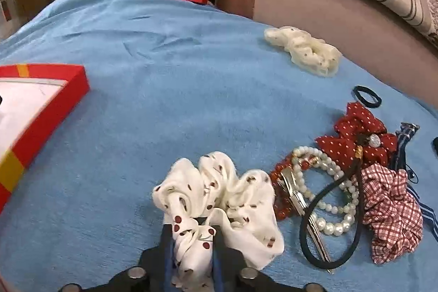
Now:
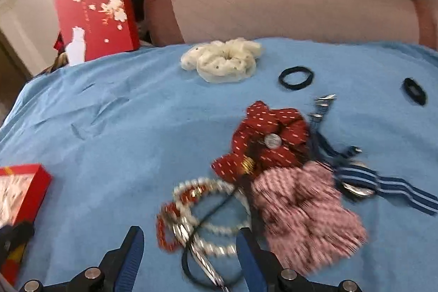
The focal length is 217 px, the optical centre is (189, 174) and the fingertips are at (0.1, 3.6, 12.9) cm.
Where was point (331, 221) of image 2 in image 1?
[412, 220]
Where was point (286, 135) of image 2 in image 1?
[384, 140]
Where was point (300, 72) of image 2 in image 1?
[368, 93]
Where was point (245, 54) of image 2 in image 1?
[331, 56]
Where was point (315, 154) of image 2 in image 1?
[398, 165]
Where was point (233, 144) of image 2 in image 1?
[341, 129]
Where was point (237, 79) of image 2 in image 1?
[318, 74]
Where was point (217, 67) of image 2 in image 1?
[306, 54]
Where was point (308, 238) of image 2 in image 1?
[399, 229]
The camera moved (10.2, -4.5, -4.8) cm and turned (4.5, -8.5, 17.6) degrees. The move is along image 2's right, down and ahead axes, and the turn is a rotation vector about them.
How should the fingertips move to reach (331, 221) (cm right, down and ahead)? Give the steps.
Same point in image 1: (412, 220)
Lens distortion: too large to triangulate
Depth by eye ≈ 11.9 cm
Right of the camera ≈ 9.4 cm
Down from the camera ≈ 3.1 cm
From the fingertips = (right, down, depth) - fingertips = (9.4, 3.1, 11.9) - (0.1, 3.6, 12.9) = (9.3, -0.5, -1.0) cm
Between the fingers? no
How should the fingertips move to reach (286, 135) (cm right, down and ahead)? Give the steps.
Same point in image 1: (384, 140)
Lens distortion: too large to triangulate
Depth by eye ≈ 16.2 cm
Right of the camera ≈ 7.8 cm
Down from the camera ≈ -3.2 cm
From the fingertips = (right, down, depth) - fingertips = (7.8, -3.2, 16.2) - (0.1, 3.6, 12.9) = (7.7, -6.8, 3.3) cm
Between the fingers? no
